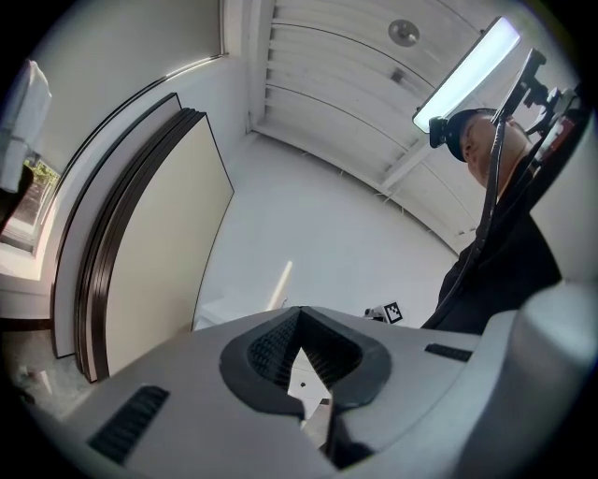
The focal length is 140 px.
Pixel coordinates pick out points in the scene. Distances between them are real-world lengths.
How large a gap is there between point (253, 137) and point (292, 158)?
67.8 centimetres

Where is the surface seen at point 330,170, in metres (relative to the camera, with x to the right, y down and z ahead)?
(0.446, -0.969, 1.890)

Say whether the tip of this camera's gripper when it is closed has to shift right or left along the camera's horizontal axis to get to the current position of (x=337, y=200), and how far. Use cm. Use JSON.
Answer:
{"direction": "right", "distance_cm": 49.1}

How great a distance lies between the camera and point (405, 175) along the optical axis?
1.584m

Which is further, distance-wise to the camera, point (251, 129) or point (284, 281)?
point (251, 129)

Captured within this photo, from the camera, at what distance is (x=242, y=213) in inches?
57.67

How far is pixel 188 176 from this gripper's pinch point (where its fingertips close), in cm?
103.6

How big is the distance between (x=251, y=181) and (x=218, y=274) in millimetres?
1127

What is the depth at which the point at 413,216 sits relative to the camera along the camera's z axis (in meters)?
2.021

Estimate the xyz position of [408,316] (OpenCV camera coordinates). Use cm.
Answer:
(149.4, 107.1, 149.4)

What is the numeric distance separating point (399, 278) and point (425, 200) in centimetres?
129.0

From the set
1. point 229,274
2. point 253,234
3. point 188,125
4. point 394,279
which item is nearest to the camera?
point 188,125

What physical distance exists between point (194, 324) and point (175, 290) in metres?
0.534

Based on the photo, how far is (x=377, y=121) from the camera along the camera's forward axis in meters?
1.182

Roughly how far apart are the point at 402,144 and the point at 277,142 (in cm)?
168.7

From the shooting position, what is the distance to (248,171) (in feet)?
5.339

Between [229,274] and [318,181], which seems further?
[318,181]

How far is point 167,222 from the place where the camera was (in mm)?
649

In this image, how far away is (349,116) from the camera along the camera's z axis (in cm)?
127.2

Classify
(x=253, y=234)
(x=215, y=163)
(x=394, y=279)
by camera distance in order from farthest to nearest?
1. (x=394, y=279)
2. (x=253, y=234)
3. (x=215, y=163)

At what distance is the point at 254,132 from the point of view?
69.36 inches

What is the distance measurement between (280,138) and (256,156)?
1.401ft

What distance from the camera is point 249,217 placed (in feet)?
4.815

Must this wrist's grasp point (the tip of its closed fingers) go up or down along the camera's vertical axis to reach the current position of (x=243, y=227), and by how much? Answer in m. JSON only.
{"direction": "up", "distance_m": 0.163}

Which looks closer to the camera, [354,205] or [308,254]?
[308,254]

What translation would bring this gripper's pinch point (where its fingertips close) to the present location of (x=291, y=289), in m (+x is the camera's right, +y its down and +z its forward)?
(-0.079, 0.454, 1.238)

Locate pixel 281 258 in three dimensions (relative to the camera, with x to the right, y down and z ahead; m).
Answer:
(-0.177, 0.208, 1.416)
